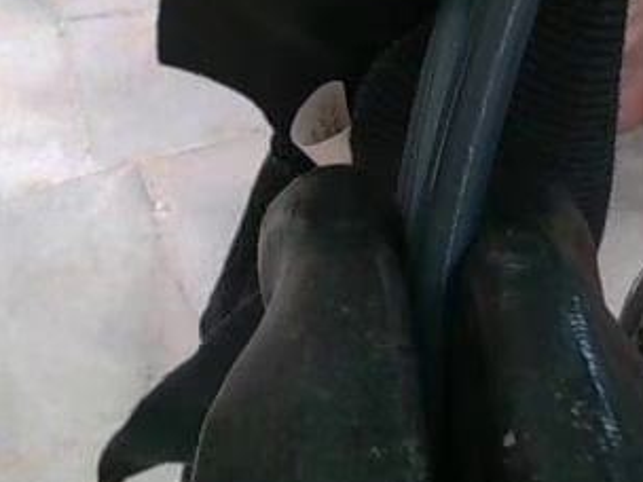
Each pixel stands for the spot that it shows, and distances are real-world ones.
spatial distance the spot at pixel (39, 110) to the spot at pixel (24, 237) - 142 millimeters.
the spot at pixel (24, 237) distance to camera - 821 millimeters.
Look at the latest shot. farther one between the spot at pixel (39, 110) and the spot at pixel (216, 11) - The spot at pixel (39, 110).
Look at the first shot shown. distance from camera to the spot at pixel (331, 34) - 138 millimeters.
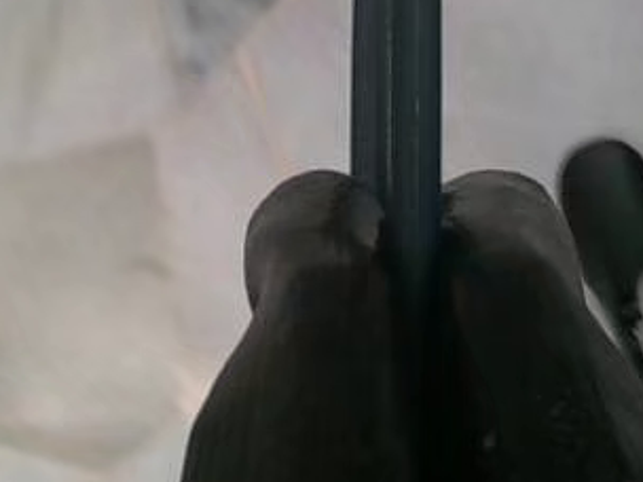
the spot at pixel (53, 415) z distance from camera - 688 millimeters.
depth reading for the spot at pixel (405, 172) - 87 millimeters.
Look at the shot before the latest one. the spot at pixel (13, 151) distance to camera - 855 millimeters.
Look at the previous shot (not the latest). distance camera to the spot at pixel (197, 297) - 813 millimeters.
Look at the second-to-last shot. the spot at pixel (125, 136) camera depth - 873 millimeters.
